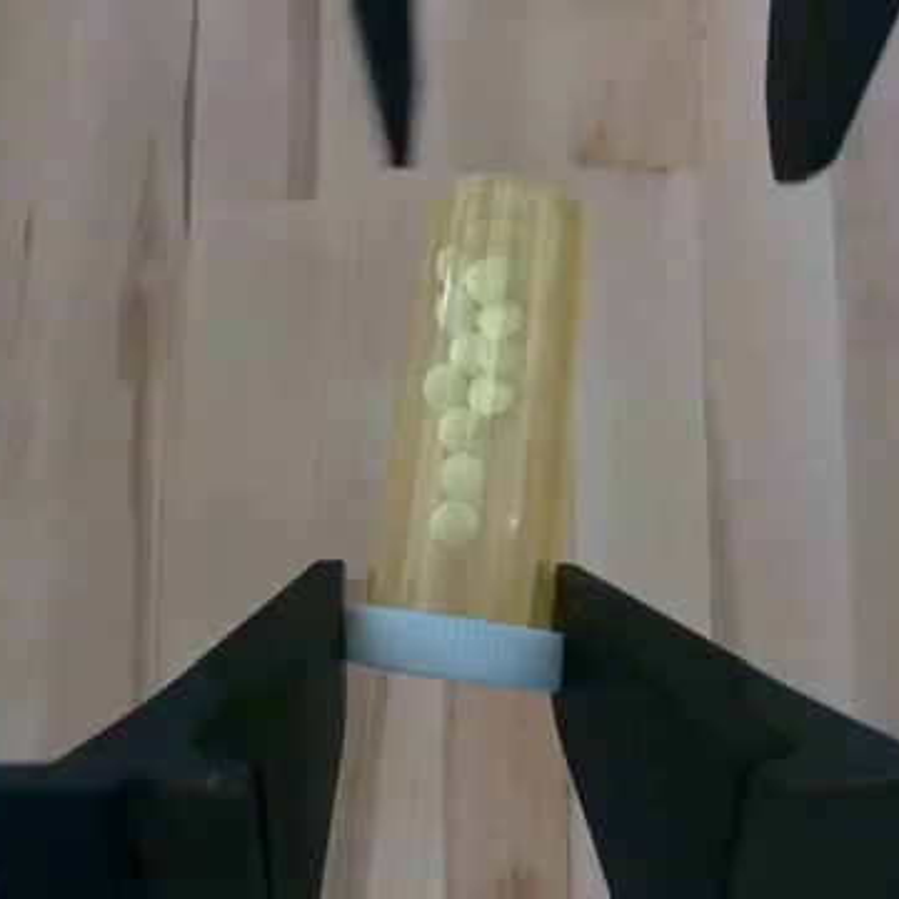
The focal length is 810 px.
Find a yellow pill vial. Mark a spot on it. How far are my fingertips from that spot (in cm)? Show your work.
Where the fingertips would meet: at (449, 598), depth: about 11.0 cm
Yellow pill vial: at (453, 615), depth: about 9.2 cm
Forward = object depth - fingertip depth = 9.2 - 11.0 = -1.8 cm
Right of the fingertips: about -0.1 cm
Down from the fingertips: about -0.1 cm
Distance = sqrt(forward^2 + right^2 + down^2) = sqrt((-1.8)^2 + (-0.1)^2 + (-0.1)^2) = 1.8 cm
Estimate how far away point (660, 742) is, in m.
0.071
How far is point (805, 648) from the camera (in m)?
0.261
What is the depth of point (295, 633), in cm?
8.2
